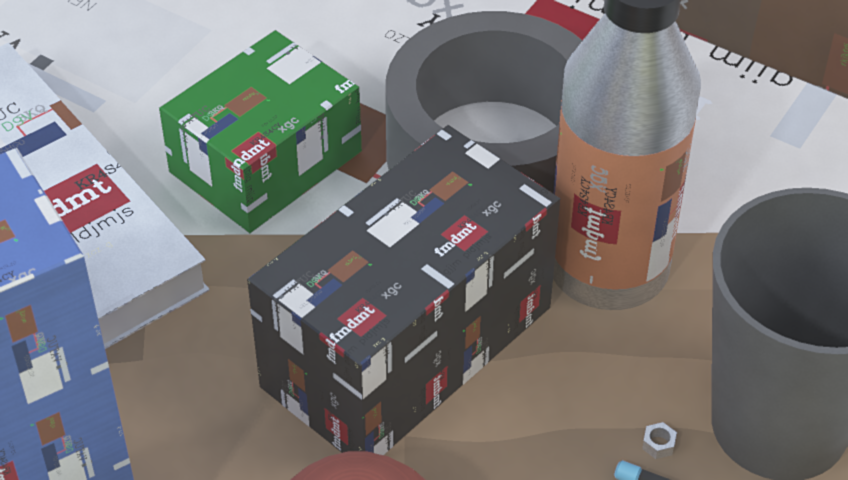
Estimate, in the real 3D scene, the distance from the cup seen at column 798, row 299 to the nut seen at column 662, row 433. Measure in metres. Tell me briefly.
Best guess: 0.081 m.
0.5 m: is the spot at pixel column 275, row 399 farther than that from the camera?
Yes
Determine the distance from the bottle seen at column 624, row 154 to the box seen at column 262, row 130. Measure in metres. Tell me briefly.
It comes to 0.181 m.
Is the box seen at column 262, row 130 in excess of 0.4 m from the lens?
Yes
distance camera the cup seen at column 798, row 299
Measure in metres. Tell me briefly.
I'd estimate 0.737 m.
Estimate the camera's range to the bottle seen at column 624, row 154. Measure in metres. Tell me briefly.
Roughly 0.716 m from the viewpoint.
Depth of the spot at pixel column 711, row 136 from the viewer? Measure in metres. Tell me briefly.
The spot at pixel column 711, row 136 sits about 0.868 m away.
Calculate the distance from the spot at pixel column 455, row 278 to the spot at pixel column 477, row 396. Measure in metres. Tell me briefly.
0.076 m
